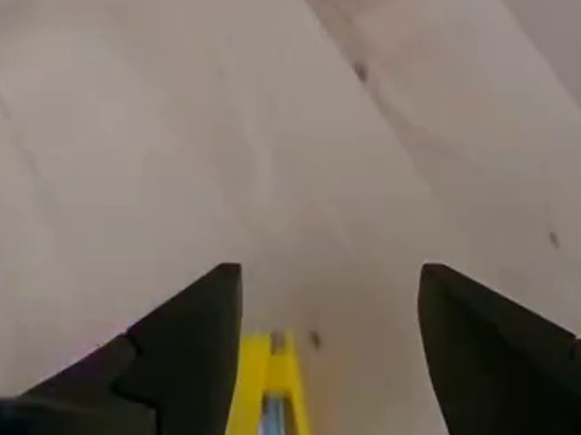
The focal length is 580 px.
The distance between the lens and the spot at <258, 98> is 0.171 m.
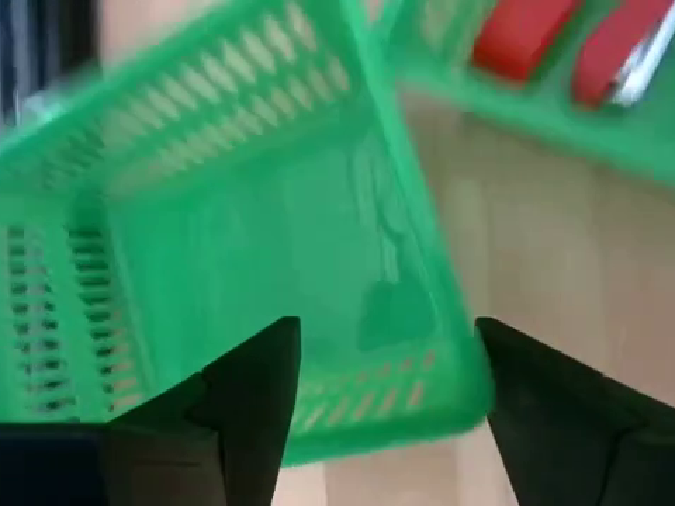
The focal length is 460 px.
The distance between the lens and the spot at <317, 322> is 0.169 m.
